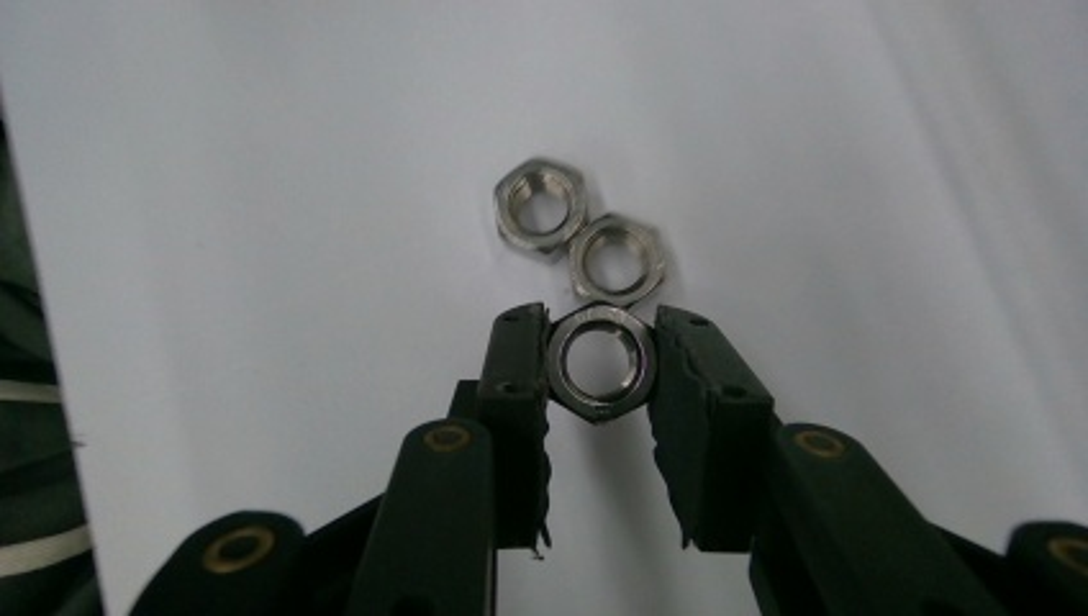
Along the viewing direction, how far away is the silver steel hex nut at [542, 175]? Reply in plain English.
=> From where the picture was taken, the silver steel hex nut at [542, 175] is about 134 mm away.
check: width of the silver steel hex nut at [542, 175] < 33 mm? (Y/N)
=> Y
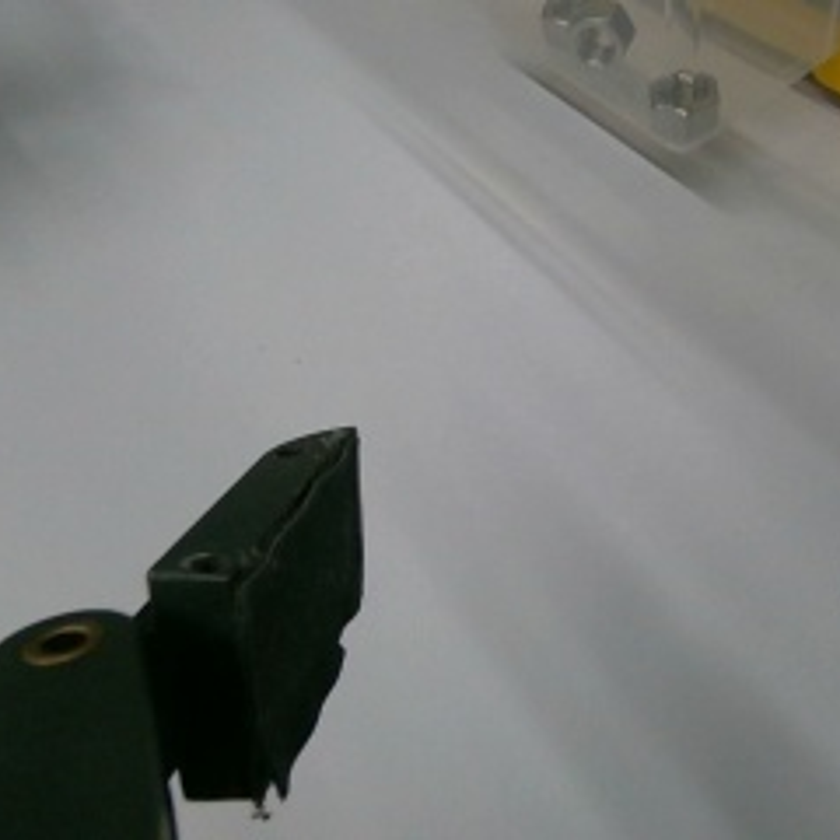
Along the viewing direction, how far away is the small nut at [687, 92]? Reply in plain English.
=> From where the picture was taken, the small nut at [687, 92] is about 241 mm away.
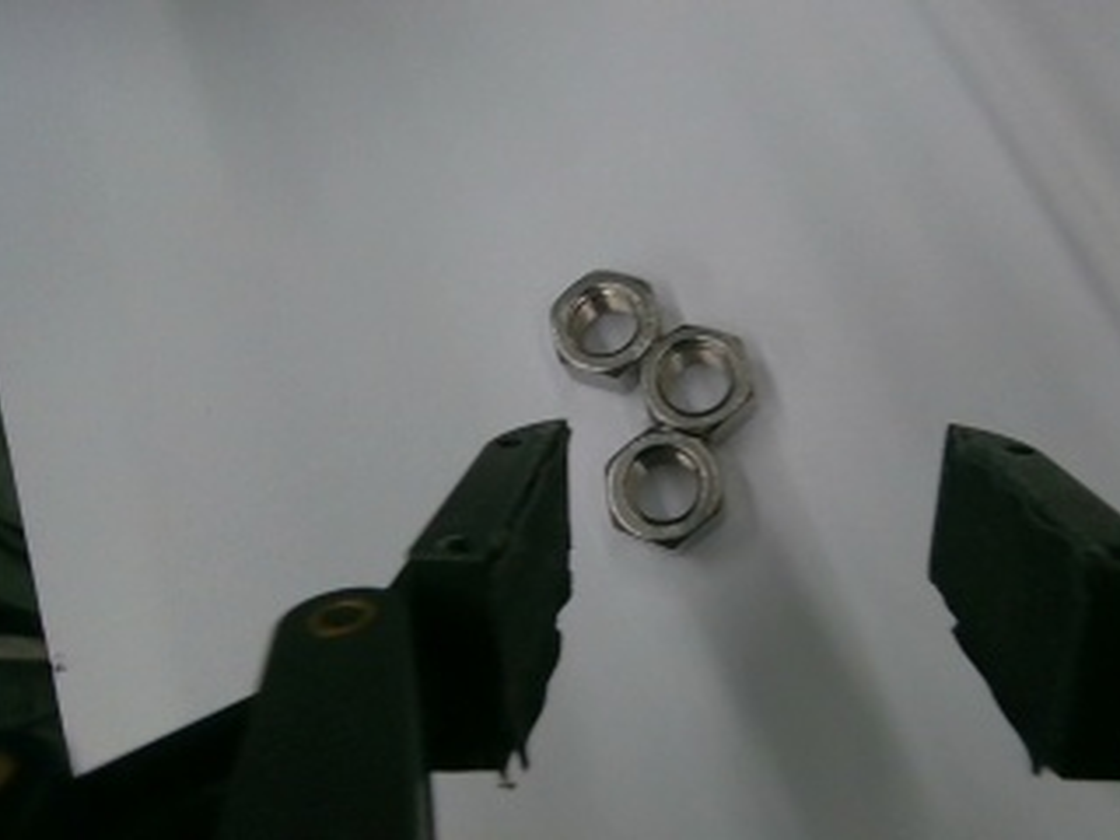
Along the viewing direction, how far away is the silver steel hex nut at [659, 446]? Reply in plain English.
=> From where the picture was taken, the silver steel hex nut at [659, 446] is about 149 mm away.
